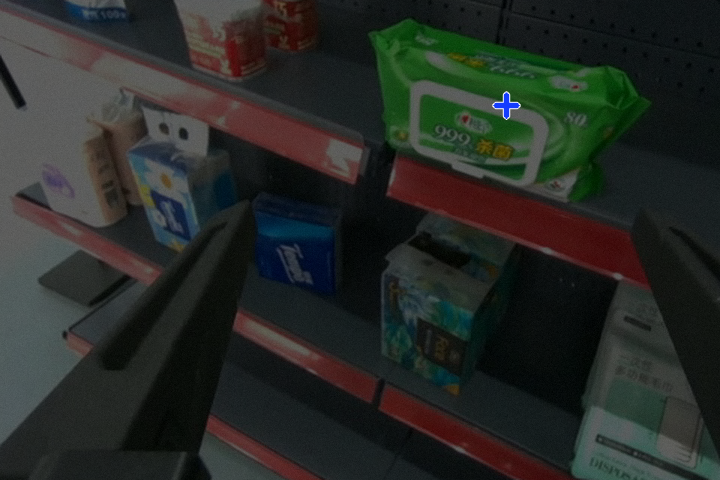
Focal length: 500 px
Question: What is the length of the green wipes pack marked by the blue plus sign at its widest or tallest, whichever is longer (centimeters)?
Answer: 19.3 cm

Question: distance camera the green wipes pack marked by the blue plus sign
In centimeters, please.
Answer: 36.8 cm

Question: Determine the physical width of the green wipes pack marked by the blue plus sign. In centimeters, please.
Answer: 10.4 cm

